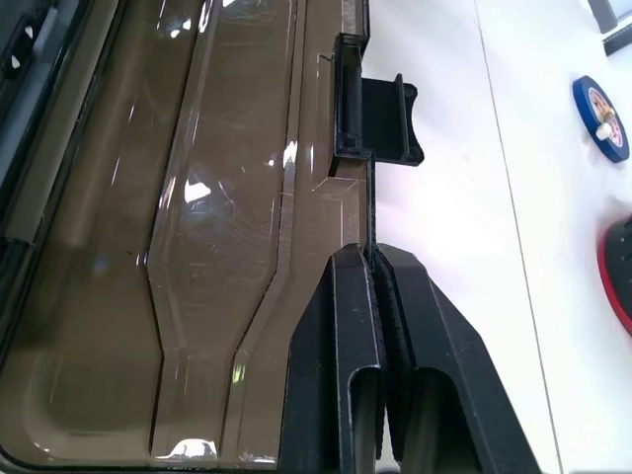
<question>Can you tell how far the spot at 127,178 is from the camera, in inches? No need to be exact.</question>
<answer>approximately 5 inches</answer>
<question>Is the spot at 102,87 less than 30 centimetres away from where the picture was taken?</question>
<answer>yes</answer>
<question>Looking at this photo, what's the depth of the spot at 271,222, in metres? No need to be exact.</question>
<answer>approximately 0.13 metres</answer>
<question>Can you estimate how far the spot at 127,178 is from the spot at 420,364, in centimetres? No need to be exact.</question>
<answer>approximately 10 centimetres</answer>
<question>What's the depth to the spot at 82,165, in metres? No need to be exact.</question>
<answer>approximately 0.12 metres</answer>
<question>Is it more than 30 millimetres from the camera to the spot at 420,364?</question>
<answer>yes</answer>
